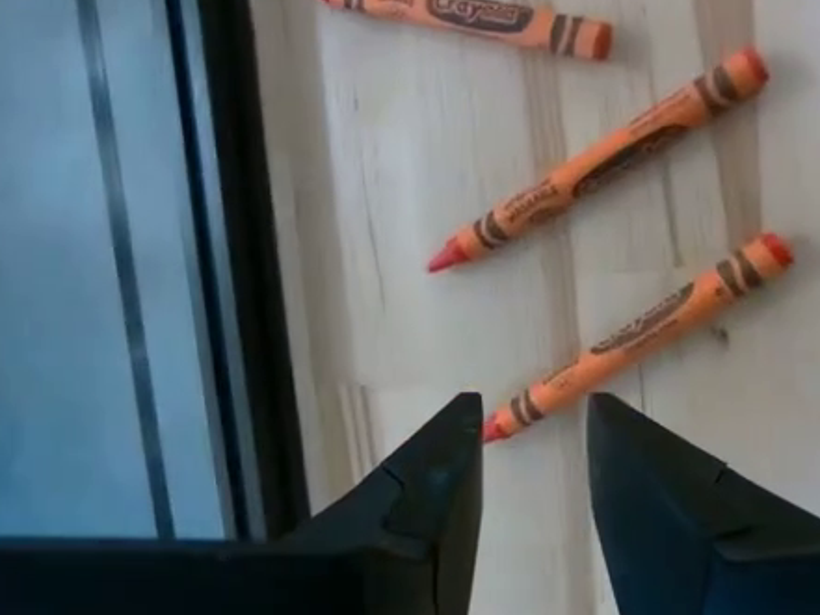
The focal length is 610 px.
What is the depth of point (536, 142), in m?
0.145
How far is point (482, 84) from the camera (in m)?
0.148
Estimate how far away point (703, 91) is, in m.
0.124
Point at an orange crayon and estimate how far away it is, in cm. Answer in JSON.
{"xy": [727, 88], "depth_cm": 12.2}
